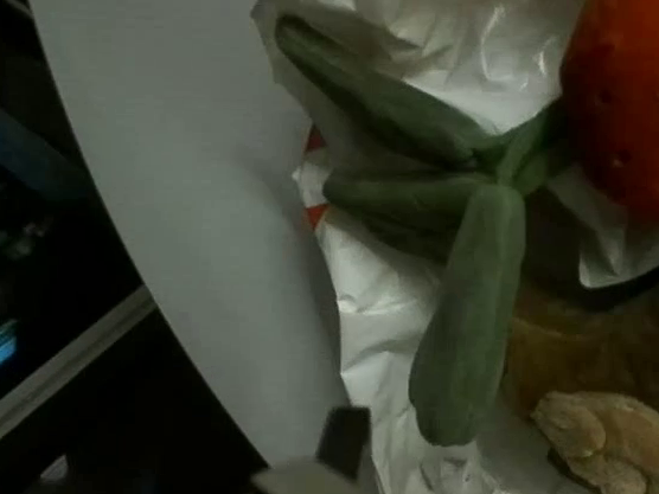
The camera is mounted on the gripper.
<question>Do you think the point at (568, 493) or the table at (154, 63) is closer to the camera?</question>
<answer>the point at (568, 493)</answer>
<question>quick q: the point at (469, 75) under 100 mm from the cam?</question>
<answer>no</answer>
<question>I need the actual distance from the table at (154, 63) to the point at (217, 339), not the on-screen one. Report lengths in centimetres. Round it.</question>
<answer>17 cm</answer>
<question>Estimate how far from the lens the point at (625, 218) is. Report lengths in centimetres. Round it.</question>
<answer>27 cm</answer>
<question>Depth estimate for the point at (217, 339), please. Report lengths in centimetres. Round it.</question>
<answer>54 cm</answer>
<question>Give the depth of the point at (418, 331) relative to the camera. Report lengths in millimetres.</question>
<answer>352 mm</answer>
